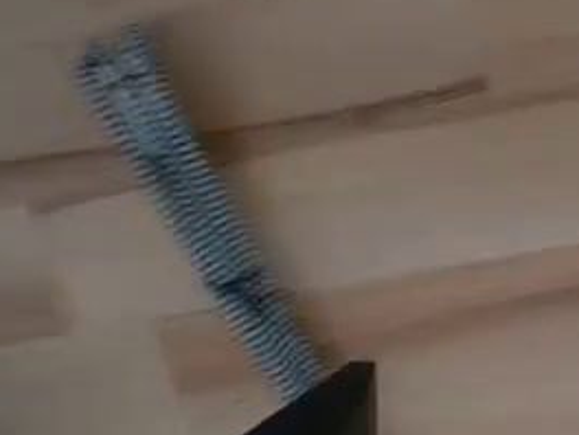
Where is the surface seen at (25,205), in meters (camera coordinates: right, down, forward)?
(-0.083, -0.003, 0.253)

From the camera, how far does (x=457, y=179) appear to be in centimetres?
20.6

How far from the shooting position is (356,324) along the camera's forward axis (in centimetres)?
22.5

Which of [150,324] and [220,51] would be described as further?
[150,324]

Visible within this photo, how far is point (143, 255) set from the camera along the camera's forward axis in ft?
0.798

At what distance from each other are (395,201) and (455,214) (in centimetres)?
1.8

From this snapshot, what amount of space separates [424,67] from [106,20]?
0.313 feet

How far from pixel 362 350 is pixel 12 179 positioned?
0.125 meters

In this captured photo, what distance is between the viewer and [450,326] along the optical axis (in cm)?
21.5

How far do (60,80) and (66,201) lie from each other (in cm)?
3.7

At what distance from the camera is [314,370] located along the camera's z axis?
0.752 feet

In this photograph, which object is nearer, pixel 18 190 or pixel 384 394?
pixel 384 394

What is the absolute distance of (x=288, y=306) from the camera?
9.06 inches

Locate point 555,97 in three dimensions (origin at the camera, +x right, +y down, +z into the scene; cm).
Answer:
(7.4, -3.4, 19.2)

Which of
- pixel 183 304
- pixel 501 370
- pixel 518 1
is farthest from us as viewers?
pixel 183 304

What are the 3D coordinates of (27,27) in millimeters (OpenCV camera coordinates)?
(-76, -56, 238)

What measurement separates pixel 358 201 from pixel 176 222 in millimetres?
53

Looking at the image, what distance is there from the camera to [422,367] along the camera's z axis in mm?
221

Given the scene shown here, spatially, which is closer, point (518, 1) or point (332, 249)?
point (518, 1)

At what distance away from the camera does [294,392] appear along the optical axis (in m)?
0.224

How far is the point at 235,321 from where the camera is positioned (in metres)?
0.221

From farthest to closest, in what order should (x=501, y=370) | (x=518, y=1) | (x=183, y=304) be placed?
(x=183, y=304), (x=501, y=370), (x=518, y=1)

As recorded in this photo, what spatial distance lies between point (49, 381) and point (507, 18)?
19.5cm
